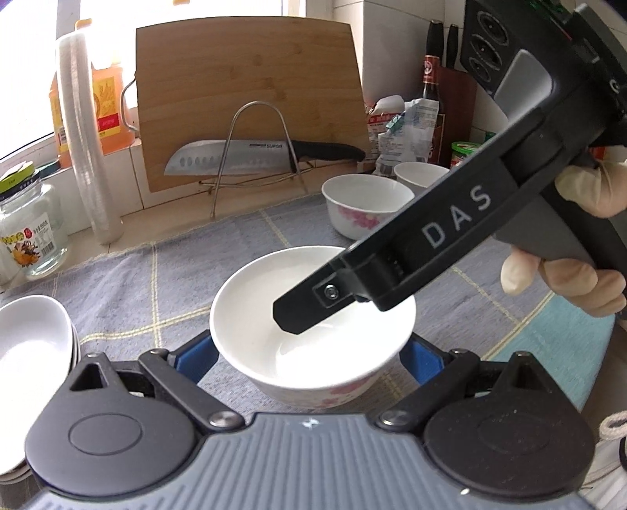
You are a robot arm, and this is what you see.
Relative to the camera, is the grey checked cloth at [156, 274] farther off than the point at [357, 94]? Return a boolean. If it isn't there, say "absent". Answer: false
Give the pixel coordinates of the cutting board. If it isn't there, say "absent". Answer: [246, 86]
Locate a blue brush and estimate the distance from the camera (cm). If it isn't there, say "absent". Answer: absent
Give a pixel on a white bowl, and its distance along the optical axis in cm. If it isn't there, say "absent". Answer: [297, 356], 16.2 cm
